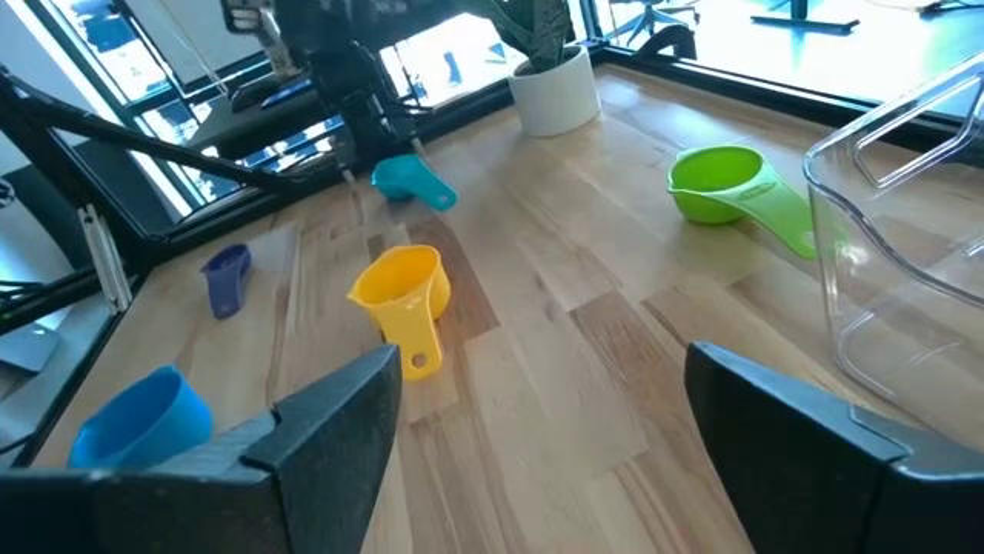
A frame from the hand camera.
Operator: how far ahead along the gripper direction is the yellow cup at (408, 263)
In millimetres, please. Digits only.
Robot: 281
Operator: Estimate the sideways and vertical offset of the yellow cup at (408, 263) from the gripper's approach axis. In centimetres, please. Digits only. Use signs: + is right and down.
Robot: (-8.6, 7.4)
